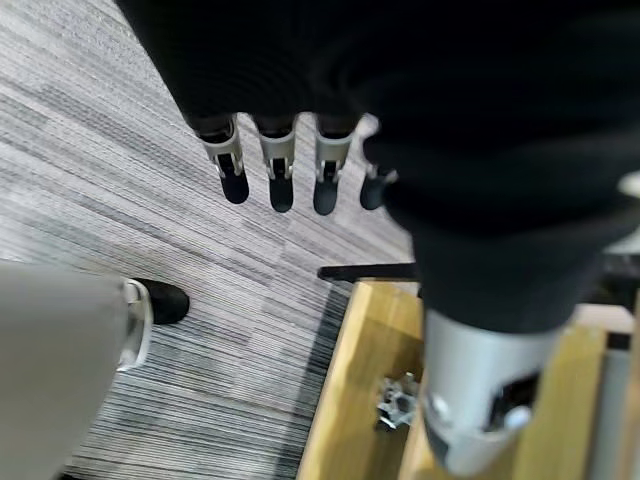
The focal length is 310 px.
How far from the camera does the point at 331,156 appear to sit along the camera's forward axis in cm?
14.2

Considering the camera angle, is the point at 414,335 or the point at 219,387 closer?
the point at 219,387

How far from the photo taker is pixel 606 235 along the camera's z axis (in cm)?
4.8

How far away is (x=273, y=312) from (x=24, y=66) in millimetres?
520

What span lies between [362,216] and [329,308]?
222 millimetres

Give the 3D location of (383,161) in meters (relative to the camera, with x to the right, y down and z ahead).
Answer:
(0.010, -0.019, 0.061)

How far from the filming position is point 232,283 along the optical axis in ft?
1.85

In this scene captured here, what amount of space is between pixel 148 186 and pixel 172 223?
0.07 metres

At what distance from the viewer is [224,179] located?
167 mm

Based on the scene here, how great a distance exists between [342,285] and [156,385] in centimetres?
38.1

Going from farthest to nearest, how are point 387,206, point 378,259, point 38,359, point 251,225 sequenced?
point 378,259, point 251,225, point 38,359, point 387,206

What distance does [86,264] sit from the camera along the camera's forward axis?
1.507ft

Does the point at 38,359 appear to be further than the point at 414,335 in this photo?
No

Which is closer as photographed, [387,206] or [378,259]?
[387,206]

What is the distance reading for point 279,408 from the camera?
603 mm

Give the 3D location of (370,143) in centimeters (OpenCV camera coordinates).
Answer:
(0.8, -2.3, 6.2)

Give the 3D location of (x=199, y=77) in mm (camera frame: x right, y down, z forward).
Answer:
(-29, -41, 70)

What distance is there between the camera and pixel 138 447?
48.5cm

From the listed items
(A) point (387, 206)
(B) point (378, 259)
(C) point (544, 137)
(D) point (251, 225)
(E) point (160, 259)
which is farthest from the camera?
(B) point (378, 259)

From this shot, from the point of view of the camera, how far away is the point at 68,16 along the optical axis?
0.45 m

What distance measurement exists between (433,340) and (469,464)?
3.1 cm

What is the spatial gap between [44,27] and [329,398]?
0.71m

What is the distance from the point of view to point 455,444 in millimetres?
69
